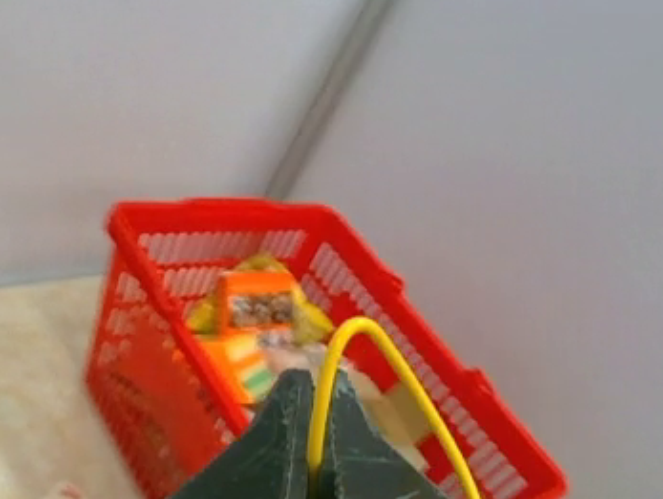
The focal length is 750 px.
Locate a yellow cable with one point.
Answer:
(354, 324)

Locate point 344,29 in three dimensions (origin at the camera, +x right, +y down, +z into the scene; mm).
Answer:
(18, -299, 1036)

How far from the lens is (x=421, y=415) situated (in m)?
0.813

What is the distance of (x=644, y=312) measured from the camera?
81.4 cm

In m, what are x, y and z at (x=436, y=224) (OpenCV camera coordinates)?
(0.137, -0.031, 0.986)

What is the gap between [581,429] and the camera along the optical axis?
87.1 cm

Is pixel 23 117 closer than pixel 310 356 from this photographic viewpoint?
Yes

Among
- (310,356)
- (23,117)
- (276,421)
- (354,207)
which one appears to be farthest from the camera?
(354,207)

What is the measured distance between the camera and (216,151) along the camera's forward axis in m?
1.037

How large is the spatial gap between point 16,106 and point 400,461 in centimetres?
77.9

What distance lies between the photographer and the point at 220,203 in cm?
81.3

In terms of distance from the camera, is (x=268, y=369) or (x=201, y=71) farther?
(x=201, y=71)

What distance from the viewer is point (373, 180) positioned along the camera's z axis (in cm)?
104.9

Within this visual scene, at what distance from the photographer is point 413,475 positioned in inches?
3.50

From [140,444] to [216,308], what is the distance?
193 millimetres

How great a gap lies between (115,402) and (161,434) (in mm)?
98

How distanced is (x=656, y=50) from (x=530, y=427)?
452 mm

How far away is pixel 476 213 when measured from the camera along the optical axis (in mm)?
944
